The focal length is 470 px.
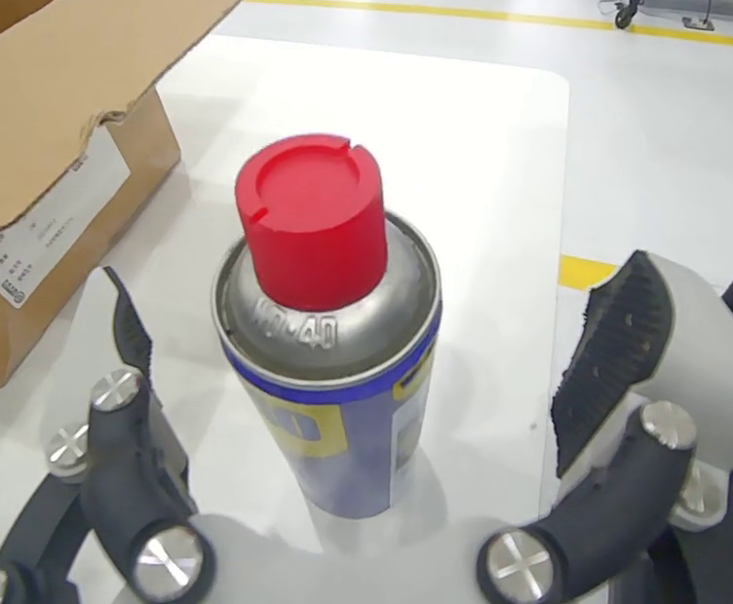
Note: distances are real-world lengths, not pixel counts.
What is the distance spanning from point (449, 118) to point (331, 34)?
184.3 cm

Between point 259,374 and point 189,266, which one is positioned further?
point 189,266

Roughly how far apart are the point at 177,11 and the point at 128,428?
235 millimetres

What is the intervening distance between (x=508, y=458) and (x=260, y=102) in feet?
1.283

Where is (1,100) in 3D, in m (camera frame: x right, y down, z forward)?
(-0.156, -0.085, 0.185)

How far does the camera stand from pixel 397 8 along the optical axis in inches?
81.34

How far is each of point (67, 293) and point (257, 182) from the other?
288 mm

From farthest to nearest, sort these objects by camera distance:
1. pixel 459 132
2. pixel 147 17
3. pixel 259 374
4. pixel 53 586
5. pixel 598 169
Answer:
1. pixel 598 169
2. pixel 459 132
3. pixel 147 17
4. pixel 259 374
5. pixel 53 586

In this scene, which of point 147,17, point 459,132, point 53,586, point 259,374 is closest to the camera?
point 53,586

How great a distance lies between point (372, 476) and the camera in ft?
0.589

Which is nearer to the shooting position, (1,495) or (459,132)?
(1,495)

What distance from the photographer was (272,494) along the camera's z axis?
0.247 meters

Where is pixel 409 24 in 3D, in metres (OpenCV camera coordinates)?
(0.190, -1.235, 1.946)

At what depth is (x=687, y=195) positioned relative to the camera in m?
1.221

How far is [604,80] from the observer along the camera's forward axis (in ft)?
5.180

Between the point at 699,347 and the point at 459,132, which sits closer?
the point at 699,347

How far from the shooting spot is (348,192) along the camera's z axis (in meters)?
0.096

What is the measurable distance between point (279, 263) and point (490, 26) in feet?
7.252

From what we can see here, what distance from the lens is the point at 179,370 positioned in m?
0.288

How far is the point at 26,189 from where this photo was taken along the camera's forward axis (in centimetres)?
15.1

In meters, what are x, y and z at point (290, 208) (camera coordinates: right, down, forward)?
(-0.016, -0.019, 0.095)

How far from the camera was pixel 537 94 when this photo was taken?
435 millimetres
